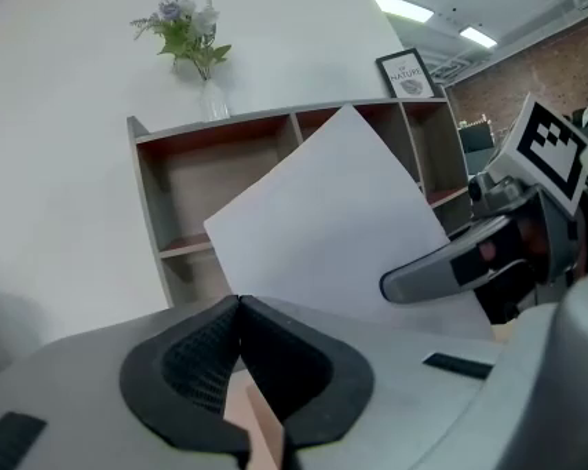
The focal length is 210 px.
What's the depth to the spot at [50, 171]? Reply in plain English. Its depth is about 0.301 m.
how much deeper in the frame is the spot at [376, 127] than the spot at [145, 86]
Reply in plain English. The spot at [376, 127] is farther by 0.220 m.
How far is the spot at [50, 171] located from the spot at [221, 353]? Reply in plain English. 0.682 m or so.
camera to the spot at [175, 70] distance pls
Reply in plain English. About 0.388 m from the camera.
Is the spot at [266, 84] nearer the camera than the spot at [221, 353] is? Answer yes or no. No
